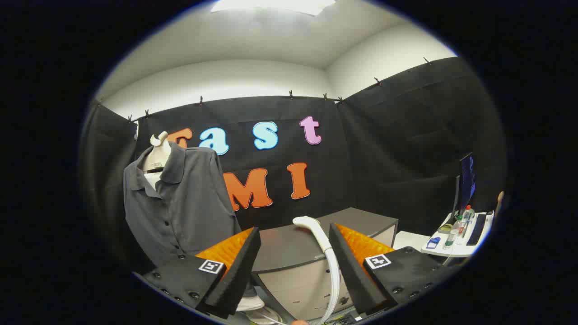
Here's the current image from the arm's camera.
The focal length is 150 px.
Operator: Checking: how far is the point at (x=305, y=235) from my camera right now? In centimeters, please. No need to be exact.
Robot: ~49 centimeters
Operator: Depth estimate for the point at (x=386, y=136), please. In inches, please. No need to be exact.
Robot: ~42 inches
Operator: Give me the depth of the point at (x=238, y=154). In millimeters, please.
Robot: ~1074 millimeters
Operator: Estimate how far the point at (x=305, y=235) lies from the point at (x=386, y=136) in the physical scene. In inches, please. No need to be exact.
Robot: ~44 inches
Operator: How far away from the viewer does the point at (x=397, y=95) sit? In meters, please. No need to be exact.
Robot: ~0.87 meters
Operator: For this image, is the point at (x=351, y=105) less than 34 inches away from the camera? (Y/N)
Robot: N
